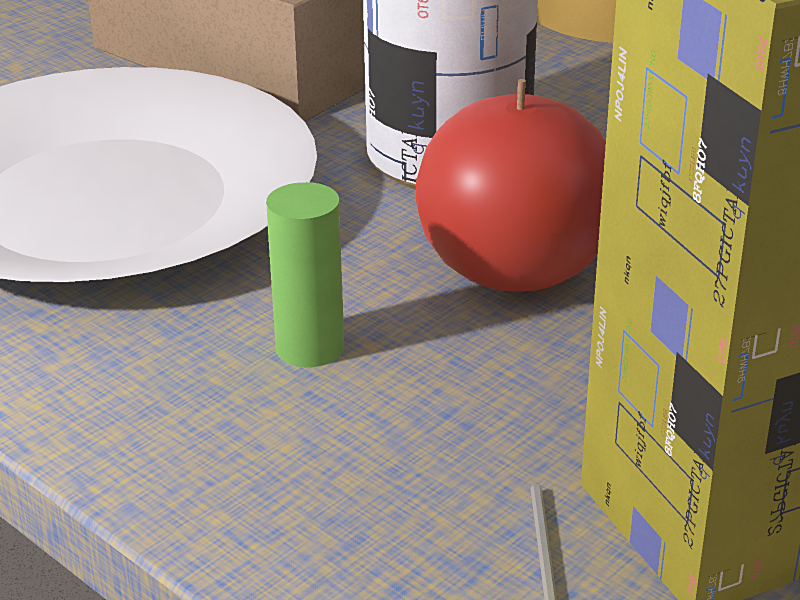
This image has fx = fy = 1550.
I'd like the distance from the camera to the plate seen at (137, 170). 61 cm
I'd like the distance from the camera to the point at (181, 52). 68 cm
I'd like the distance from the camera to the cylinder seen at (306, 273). 49 cm
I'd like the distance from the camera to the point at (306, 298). 49 cm
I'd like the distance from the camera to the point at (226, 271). 55 cm
